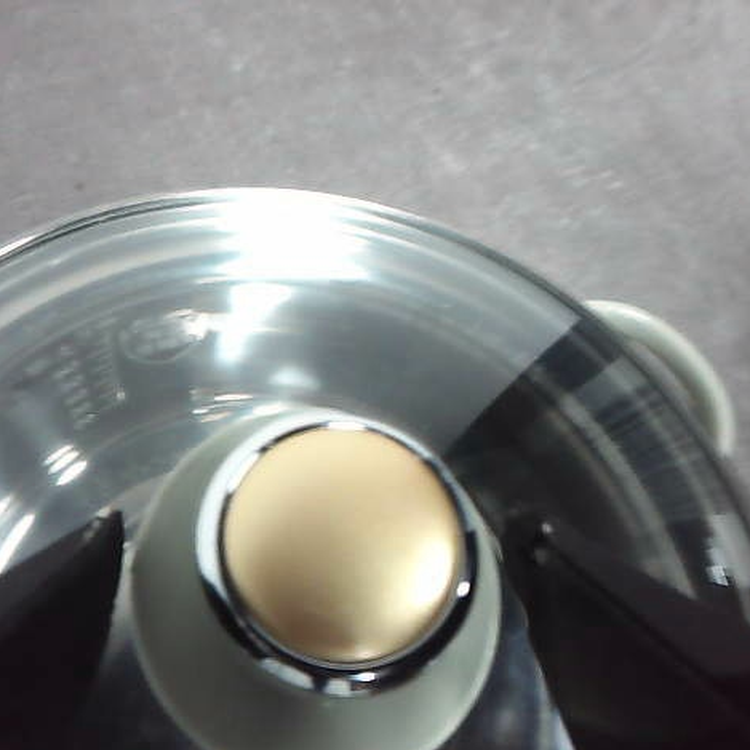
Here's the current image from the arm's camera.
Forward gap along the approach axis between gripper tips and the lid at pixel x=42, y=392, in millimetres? The gripper's remaining advance to be level with the lid at pixel x=42, y=392 is 86 mm.
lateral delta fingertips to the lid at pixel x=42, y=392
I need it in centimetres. For the fingers to line up with the lid at pixel x=42, y=392, the hand should shift 8 cm to the left.
